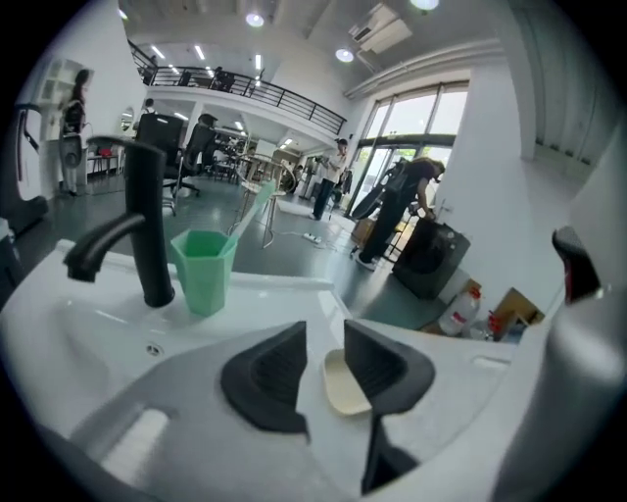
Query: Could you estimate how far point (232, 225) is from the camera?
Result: The depth is 57.3 inches.
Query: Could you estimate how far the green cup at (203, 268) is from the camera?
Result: The depth is 4.6 inches.
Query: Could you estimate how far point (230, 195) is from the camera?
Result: The depth is 94.9 inches.
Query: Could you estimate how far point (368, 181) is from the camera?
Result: The depth is 157.4 inches.
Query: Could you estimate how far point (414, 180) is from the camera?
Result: The depth is 49.6 inches.
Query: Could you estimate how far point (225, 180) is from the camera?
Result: The depth is 140.2 inches.
